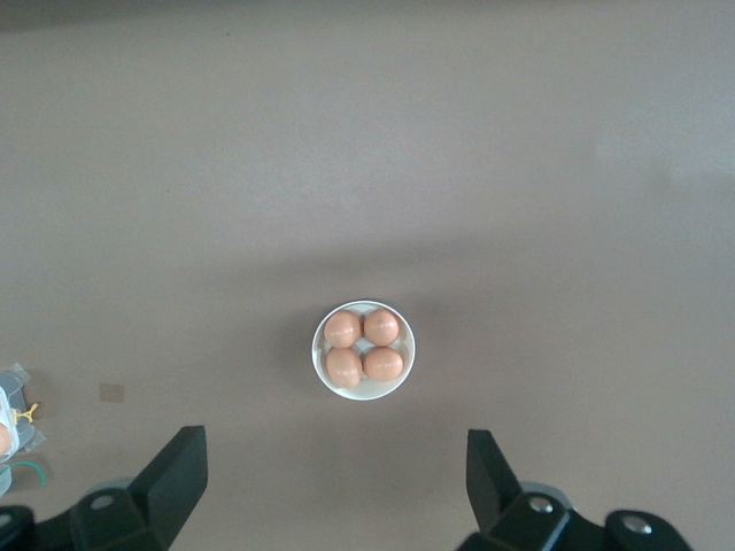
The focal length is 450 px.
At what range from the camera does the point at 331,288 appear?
1.788ft

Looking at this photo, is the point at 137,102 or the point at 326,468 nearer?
the point at 137,102

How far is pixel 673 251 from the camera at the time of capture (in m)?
0.564

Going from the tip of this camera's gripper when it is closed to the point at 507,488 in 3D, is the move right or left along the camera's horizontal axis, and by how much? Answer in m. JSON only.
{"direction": "right", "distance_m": 0.046}

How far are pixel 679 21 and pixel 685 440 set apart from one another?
53.7 centimetres

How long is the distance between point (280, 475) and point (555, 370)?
38.4cm

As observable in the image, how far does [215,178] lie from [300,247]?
0.416ft

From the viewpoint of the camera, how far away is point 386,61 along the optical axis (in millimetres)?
511

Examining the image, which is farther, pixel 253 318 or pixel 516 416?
pixel 516 416

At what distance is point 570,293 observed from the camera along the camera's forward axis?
56.4 centimetres

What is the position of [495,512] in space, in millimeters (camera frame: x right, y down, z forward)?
(33, 61, 115)

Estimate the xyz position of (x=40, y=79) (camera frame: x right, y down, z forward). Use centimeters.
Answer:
(-36.9, -22.1, 49.3)

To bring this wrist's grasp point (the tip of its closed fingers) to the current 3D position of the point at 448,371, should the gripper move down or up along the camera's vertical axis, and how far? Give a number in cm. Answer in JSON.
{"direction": "down", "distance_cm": 6.1}

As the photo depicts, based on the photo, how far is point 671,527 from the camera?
96 mm

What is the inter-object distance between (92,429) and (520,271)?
1.885 feet

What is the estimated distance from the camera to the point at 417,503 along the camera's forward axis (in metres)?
0.594

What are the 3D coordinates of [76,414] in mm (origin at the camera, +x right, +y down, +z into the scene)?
(-368, 173, 551)

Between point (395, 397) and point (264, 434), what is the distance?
0.572 ft

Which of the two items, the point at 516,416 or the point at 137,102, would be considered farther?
the point at 516,416

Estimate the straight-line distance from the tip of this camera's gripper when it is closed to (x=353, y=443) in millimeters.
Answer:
442

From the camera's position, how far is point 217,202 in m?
0.523

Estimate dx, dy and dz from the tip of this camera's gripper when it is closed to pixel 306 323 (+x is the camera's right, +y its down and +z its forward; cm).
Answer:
(-6.9, -0.3, 38.6)

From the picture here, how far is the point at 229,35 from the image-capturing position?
1.630 feet

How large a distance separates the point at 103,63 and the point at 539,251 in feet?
1.817

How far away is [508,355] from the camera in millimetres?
571
